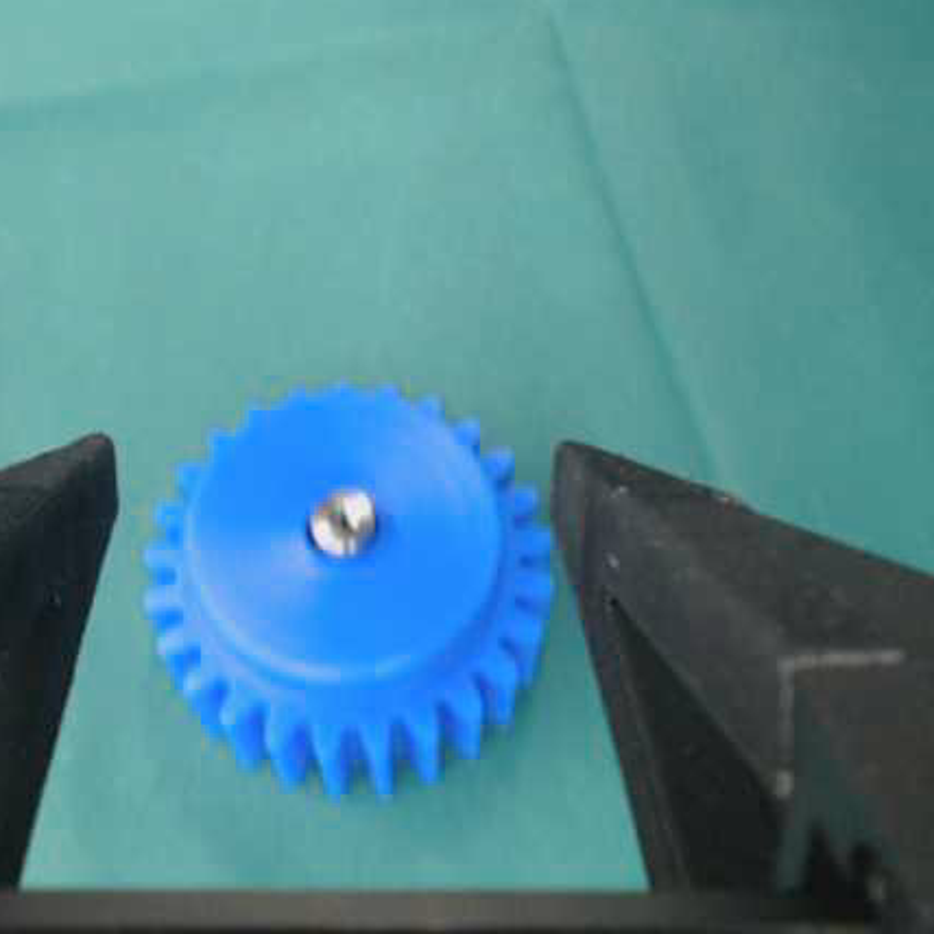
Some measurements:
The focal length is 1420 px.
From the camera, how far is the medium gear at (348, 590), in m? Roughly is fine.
0.26
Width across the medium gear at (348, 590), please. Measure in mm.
77
